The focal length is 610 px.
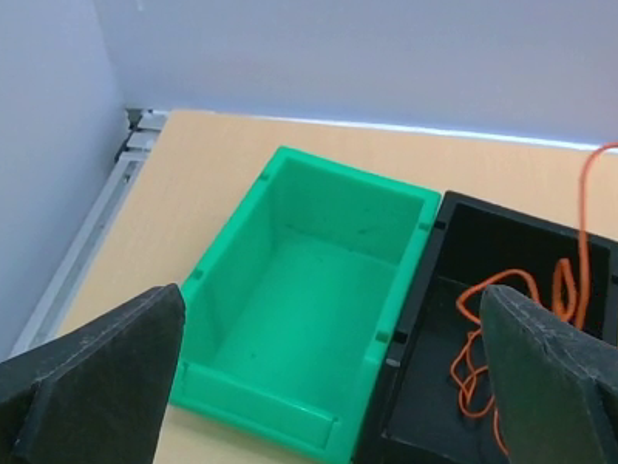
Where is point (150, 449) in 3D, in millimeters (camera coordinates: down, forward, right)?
(45, 128, -33)

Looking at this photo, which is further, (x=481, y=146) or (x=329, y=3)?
(x=481, y=146)

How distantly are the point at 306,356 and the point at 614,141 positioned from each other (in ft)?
1.21

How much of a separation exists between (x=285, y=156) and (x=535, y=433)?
1.090 feet

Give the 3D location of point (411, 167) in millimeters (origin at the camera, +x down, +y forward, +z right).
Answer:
(-57, 535, 92)

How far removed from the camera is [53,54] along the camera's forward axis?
1.580 ft

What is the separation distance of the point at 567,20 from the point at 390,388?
34.6cm

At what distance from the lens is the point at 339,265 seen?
45.3cm

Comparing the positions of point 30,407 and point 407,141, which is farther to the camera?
point 407,141

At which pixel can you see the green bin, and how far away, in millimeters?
(305, 271), 449 millimeters

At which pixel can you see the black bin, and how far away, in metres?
[536,229], 0.377 metres

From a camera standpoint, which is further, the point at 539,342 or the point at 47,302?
the point at 47,302

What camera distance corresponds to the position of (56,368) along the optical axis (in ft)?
0.31

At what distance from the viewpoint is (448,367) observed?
1.289 ft

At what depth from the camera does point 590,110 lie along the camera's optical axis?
53.2 cm

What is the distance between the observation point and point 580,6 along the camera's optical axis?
18.34 inches

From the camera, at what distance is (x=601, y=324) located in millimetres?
334

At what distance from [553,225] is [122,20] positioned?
15.99 inches

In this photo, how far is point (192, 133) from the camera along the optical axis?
0.57m
